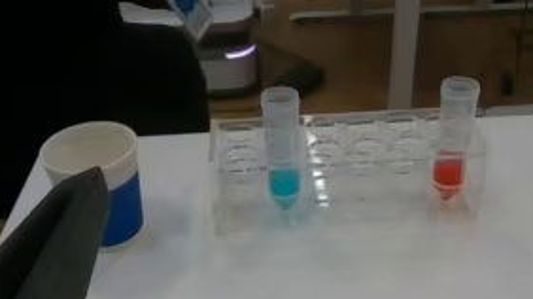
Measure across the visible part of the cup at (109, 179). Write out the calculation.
Physical span ≈ 9.8 cm
Endpoints: (69, 127), (143, 221)
Span in the image = sqrt((143 - 69)^2 + (221 - 127)^2) = 120 px
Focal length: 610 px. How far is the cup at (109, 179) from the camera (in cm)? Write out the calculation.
Depth = focal length * physical span / span in the image = 610 * 9.8 / 120 = 49.8 cm
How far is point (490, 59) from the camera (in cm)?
242.6
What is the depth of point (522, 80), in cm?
228.9
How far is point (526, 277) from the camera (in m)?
0.494
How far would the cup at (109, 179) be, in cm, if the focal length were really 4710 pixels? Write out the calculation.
Depth = focal length * physical span / span in the image = 4710 * 9.8 / 120 = 384.6 cm
